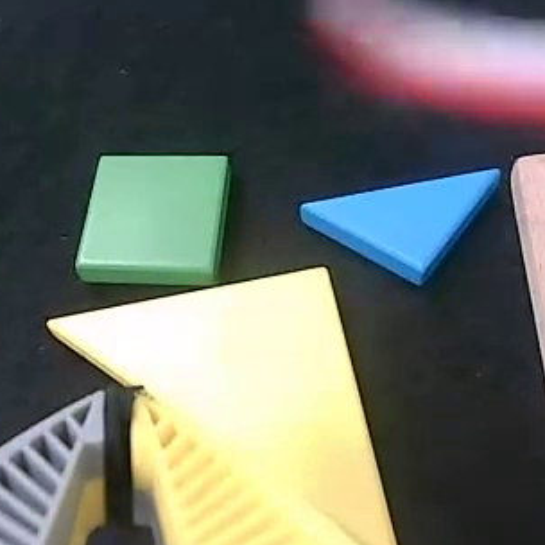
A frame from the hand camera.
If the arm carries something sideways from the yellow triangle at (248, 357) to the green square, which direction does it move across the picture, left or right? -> left
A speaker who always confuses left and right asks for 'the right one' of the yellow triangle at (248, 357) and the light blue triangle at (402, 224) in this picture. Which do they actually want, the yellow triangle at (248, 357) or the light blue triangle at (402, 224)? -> the yellow triangle
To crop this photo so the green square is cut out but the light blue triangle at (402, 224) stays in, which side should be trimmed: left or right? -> left
